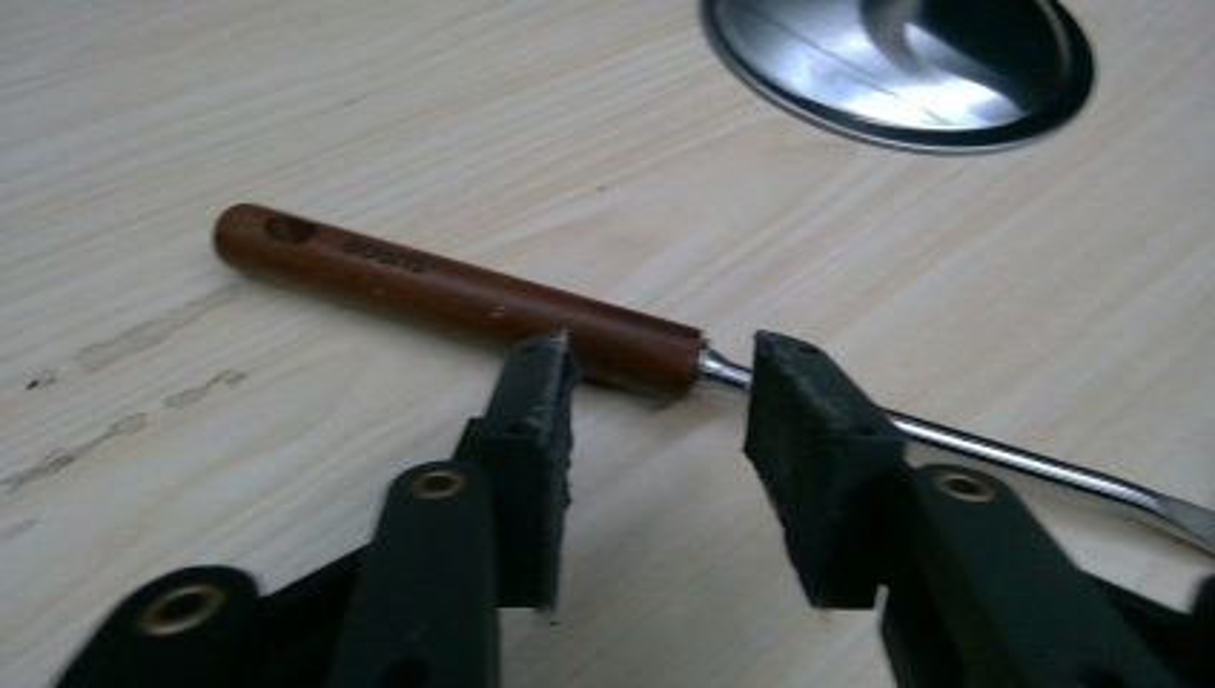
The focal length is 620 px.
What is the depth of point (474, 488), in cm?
6.7
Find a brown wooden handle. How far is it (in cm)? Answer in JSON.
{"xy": [634, 351], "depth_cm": 14.3}
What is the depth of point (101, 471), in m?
0.138
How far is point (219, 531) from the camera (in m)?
0.133
